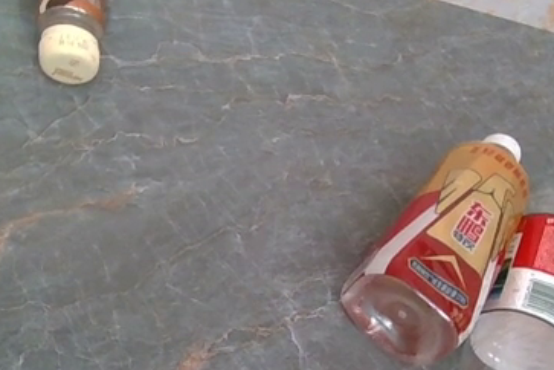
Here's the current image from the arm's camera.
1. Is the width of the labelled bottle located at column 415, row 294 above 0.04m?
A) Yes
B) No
A)
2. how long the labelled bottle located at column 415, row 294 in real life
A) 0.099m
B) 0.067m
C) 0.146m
C)
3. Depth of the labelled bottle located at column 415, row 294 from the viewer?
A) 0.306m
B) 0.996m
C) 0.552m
A)
